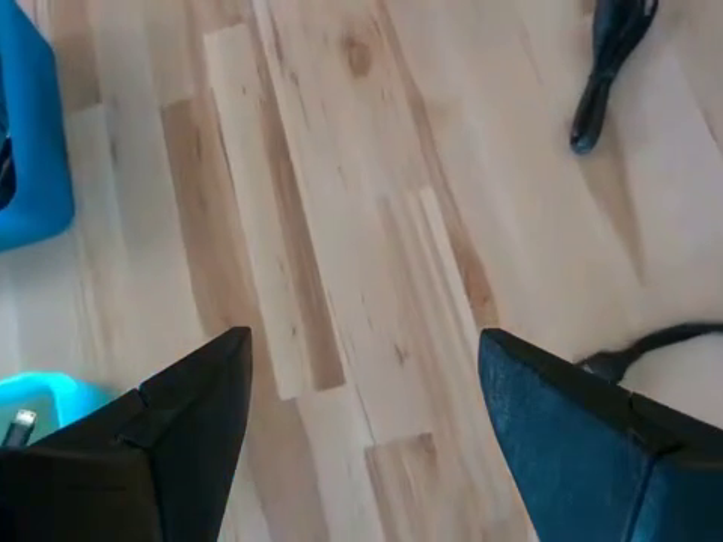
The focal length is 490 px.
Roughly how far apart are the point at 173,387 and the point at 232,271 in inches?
10.43

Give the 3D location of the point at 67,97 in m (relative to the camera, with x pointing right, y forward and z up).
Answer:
(-0.234, 0.368, 0.138)

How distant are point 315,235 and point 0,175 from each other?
0.792 feet

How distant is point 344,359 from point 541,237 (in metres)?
0.150

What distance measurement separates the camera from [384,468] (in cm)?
30.0

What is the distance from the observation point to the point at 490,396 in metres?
0.100

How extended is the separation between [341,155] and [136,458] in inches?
12.12

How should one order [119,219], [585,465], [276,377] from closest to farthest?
[585,465]
[276,377]
[119,219]

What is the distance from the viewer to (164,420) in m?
0.063

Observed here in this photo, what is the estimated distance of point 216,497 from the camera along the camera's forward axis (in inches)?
3.21

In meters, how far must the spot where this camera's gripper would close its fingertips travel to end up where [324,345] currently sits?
0.211

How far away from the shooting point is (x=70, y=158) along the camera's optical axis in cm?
35.6

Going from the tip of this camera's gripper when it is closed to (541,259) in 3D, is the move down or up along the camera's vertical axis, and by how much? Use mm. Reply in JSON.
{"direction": "up", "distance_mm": 27}

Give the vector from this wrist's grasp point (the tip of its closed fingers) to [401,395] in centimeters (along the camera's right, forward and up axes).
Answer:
(2.3, 19.9, -5.8)

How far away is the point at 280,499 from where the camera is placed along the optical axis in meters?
0.299

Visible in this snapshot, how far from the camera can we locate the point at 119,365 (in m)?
0.321

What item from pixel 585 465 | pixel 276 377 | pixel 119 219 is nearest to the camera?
pixel 585 465

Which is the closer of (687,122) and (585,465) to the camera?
(585,465)

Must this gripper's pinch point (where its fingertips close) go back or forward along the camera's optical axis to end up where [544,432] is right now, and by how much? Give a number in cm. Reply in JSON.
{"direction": "back", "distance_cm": 2.8}

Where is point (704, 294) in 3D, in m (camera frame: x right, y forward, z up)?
(0.208, 0.312, -0.014)

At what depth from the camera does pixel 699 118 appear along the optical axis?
33.5 cm

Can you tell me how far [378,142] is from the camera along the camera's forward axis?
34.5 centimetres

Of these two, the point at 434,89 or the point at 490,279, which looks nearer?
the point at 490,279

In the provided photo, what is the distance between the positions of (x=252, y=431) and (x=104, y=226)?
184mm

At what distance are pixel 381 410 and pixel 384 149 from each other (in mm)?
176

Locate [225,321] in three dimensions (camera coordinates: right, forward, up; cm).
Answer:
(-9.3, 32.4, -3.4)

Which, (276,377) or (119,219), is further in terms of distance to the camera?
(119,219)
